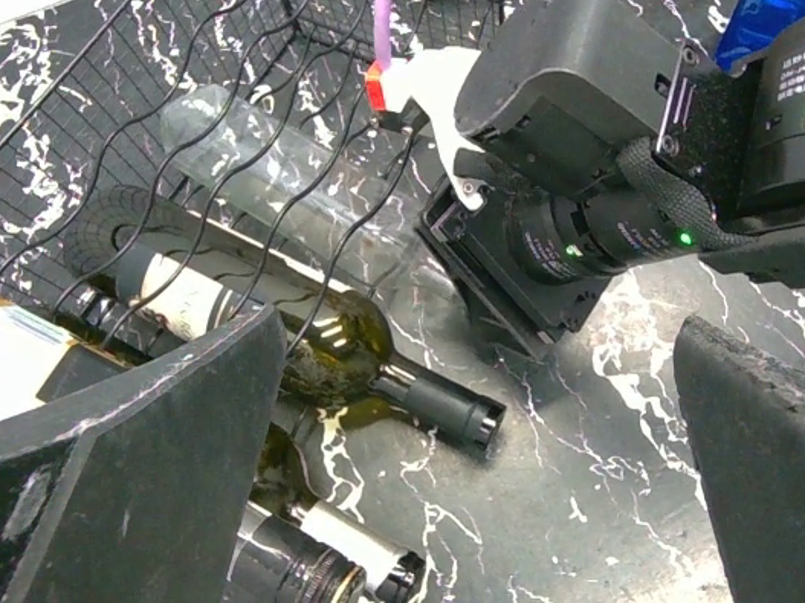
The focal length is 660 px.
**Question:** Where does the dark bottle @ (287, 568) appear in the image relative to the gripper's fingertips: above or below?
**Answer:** below

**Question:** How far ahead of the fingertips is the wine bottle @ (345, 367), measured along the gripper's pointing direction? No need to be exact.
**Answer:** around 11 cm

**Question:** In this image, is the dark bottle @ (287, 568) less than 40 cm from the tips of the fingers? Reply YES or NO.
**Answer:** YES

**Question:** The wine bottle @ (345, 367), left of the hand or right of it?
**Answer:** left

